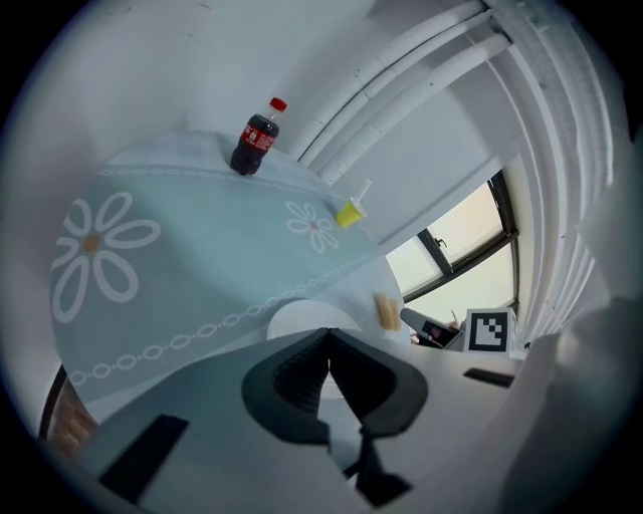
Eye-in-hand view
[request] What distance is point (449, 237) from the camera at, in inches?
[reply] Depth: 47.1 in.
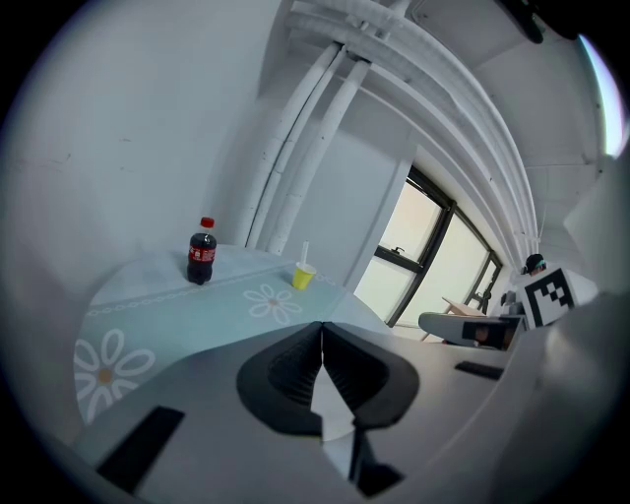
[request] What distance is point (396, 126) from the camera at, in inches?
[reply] Depth: 30.7 in.
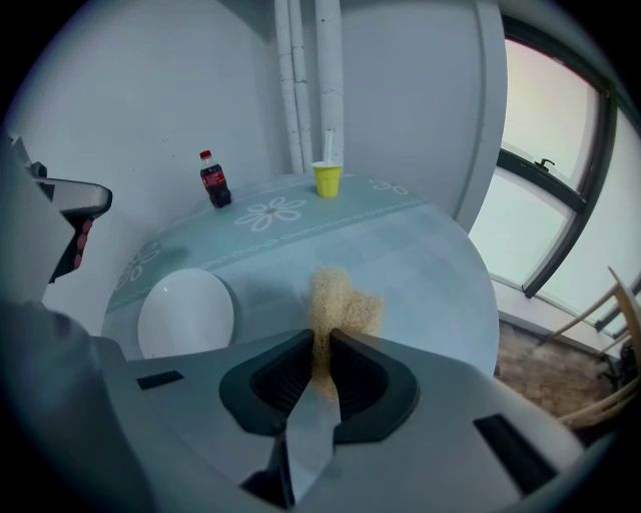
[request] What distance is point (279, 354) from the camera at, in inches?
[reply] Depth: 2.7 in.
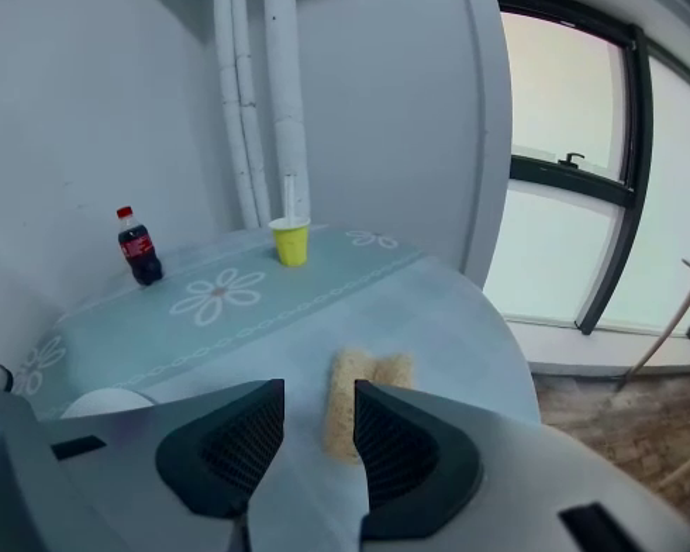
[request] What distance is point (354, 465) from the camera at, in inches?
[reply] Depth: 4.6 in.
